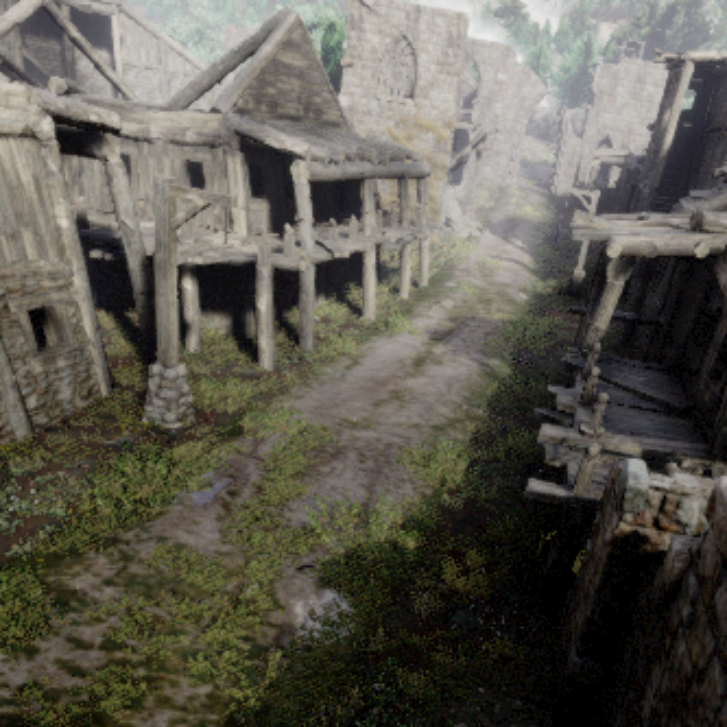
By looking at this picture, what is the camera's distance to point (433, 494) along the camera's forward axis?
13041 mm

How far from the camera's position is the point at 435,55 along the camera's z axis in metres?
37.7

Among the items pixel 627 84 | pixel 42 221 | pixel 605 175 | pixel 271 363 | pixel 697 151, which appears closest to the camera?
pixel 42 221

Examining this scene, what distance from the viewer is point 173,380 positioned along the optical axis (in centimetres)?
1475

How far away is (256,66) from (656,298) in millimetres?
13680

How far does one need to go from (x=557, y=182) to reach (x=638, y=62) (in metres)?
10.9

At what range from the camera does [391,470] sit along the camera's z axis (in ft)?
44.8

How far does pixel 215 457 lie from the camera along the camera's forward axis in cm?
1343

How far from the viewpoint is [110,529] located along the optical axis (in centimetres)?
1106

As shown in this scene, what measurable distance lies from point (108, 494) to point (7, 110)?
676 centimetres

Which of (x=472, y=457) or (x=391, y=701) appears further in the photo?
(x=472, y=457)

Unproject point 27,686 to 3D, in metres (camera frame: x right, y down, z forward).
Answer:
(-3.60, 3.55, 7.90)

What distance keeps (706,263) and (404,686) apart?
11.8 metres

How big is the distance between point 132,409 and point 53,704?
856 centimetres

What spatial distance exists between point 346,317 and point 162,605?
1663cm

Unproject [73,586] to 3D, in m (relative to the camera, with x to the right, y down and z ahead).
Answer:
(-3.76, 2.98, 9.65)

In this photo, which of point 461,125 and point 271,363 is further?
point 461,125

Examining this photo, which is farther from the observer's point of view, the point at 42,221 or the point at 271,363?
the point at 271,363

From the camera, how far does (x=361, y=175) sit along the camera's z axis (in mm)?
23273

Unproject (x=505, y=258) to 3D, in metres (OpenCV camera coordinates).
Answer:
(7.90, -5.62, 38.32)

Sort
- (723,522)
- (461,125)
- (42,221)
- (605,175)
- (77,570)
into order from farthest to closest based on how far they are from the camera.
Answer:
(605,175) > (461,125) > (42,221) > (77,570) > (723,522)

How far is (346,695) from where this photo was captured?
321 inches

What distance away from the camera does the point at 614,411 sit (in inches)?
505
